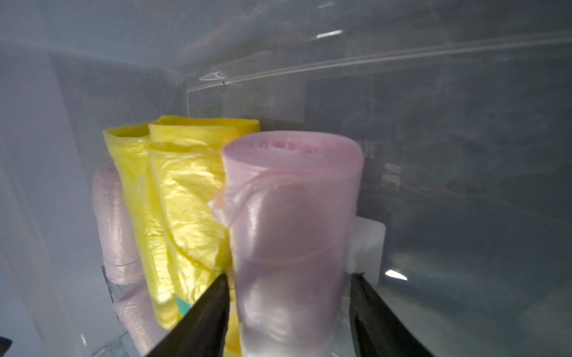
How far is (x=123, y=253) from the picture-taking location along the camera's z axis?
0.210 metres

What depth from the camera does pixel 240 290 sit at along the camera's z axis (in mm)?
77

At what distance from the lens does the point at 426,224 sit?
2.96 inches

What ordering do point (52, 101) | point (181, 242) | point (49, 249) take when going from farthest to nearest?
point (49, 249)
point (52, 101)
point (181, 242)

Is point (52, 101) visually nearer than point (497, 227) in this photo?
No

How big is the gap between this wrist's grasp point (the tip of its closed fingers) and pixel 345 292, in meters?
0.031

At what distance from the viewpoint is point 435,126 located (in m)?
0.067

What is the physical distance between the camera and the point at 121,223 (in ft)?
0.646

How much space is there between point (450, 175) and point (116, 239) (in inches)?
10.64

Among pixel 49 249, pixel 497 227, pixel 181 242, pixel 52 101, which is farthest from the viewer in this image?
pixel 49 249

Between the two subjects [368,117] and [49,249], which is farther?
[49,249]

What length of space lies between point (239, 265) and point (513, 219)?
90 millimetres

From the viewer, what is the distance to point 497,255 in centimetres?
6.6

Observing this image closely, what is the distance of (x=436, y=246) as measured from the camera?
0.246 ft

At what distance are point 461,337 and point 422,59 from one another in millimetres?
98

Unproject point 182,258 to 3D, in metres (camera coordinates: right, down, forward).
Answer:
(-0.045, 0.034, 0.088)

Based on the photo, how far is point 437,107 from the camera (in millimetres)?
65

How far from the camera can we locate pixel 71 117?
1.197 ft

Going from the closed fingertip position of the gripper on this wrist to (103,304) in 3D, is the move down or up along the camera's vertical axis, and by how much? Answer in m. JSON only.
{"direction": "down", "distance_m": 0.306}

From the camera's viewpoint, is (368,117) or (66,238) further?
(66,238)

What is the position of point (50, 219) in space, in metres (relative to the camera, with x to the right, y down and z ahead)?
(-0.504, 0.090, 0.428)

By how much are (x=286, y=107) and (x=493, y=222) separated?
8.7 centimetres

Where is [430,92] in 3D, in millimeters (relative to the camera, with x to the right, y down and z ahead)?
(47, -25, 66)

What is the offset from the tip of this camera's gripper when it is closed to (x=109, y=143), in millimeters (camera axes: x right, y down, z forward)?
(-95, -66, 12)

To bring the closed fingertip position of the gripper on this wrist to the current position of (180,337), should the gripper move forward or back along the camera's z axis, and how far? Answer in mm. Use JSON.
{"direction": "back", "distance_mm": 33}

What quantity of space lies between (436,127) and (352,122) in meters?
0.028

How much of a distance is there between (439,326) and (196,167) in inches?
4.53
